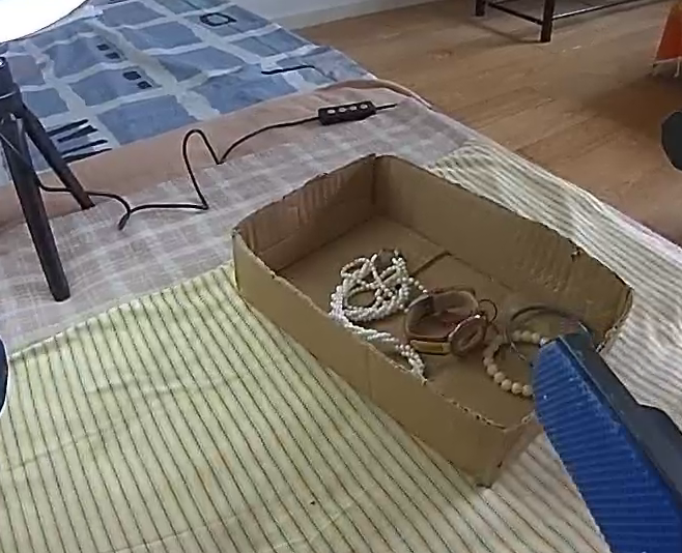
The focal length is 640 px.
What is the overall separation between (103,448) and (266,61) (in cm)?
71.1

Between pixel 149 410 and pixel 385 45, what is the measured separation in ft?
5.455

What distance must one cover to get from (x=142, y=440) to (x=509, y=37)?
184.8cm

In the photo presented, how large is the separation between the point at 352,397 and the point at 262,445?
0.070 metres

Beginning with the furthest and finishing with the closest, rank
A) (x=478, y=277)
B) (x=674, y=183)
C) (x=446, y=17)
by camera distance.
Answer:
(x=446, y=17) → (x=674, y=183) → (x=478, y=277)

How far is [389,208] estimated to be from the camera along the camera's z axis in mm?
568

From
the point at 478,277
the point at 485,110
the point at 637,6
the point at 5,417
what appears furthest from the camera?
the point at 637,6

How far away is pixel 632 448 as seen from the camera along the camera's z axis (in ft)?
0.265

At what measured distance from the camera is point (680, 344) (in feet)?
1.514

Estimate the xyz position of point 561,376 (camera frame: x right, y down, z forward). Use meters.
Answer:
(0.037, 0.018, 0.101)

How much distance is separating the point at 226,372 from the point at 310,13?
1785 millimetres

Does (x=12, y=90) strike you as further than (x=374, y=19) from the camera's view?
No

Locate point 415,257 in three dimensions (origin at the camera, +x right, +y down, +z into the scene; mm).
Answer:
(62, -15, 533)

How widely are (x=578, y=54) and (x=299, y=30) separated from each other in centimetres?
90.6

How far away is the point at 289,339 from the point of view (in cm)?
46.9

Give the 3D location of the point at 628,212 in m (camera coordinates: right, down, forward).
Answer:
(0.566, -0.103, 1.163)

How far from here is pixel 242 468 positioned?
0.382 metres

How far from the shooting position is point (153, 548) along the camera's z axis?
1.099ft

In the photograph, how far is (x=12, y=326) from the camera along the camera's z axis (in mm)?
467

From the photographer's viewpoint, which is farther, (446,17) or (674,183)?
(446,17)

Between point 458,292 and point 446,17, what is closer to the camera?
point 458,292

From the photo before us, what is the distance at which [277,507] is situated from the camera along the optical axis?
36.4 cm

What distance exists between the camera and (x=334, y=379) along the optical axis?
1.445 ft
